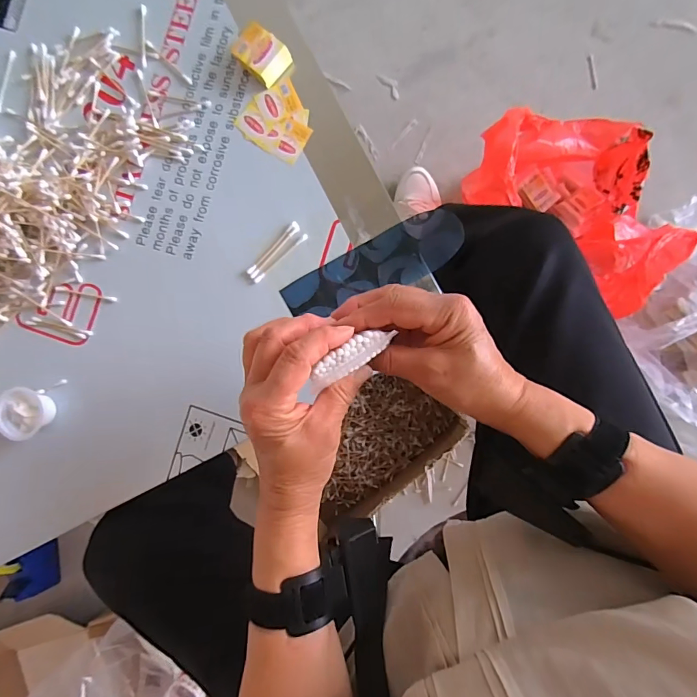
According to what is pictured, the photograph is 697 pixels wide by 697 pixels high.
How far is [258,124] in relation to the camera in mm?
451

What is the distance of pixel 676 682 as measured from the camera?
0.167 m

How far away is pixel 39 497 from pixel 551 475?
21.13 inches

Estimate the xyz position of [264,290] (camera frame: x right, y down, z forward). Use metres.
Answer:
(-0.090, -0.062, 0.445)

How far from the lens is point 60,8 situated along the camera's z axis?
477mm

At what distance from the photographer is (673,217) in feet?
2.603

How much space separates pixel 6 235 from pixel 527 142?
2.345ft

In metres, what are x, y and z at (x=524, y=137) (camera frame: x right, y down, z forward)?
(0.282, -0.337, 0.669)

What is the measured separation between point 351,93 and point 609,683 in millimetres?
1010

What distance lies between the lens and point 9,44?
48.3 centimetres

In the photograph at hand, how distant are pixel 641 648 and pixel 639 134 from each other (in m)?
0.787

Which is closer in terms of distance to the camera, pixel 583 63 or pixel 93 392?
pixel 93 392

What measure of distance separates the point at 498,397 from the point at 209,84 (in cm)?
44.9

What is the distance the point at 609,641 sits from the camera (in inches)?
7.68

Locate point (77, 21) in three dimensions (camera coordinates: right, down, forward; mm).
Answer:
(-306, -369, 474)

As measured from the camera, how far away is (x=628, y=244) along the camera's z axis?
0.657 m

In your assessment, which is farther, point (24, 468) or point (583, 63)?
point (583, 63)

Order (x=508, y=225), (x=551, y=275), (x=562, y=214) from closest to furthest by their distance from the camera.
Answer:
(x=551, y=275)
(x=508, y=225)
(x=562, y=214)

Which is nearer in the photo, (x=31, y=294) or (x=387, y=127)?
(x=31, y=294)

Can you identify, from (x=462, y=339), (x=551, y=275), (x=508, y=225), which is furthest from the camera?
(x=508, y=225)

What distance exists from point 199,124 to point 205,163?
1.72 inches

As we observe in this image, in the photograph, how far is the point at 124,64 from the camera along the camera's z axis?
46.9 cm

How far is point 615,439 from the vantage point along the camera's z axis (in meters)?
0.258
